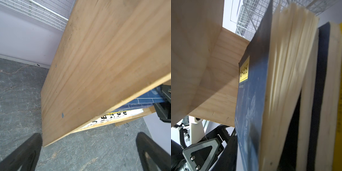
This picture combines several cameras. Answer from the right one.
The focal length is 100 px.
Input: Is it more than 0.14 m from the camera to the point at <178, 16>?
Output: No.
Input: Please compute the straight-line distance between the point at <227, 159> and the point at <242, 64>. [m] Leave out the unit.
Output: 0.129
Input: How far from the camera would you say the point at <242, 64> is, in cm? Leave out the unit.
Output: 17.1
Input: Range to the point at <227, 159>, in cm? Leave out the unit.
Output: 7.0
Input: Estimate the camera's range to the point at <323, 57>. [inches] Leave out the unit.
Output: 2.8
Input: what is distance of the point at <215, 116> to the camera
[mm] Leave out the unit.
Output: 228
